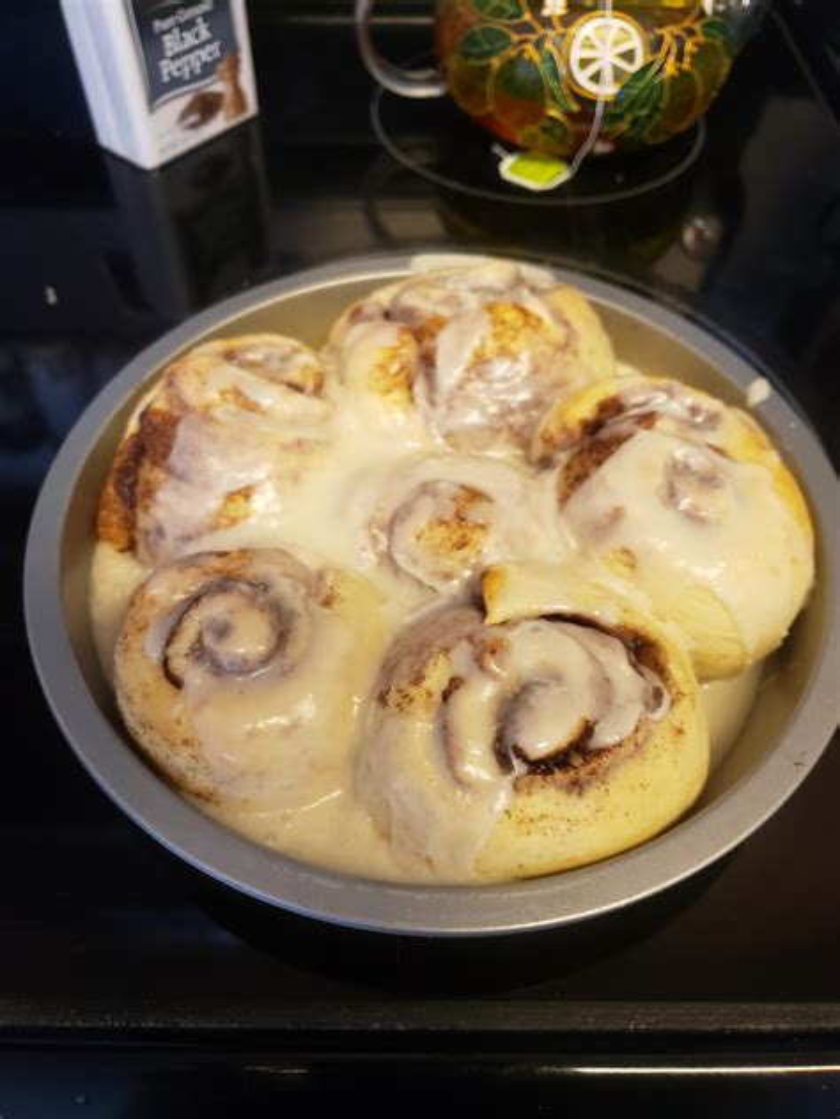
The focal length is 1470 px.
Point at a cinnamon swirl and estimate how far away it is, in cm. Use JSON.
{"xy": [530, 730], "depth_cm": 36.8}
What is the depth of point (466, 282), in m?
0.468
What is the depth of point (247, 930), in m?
0.386
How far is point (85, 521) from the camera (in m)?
0.451
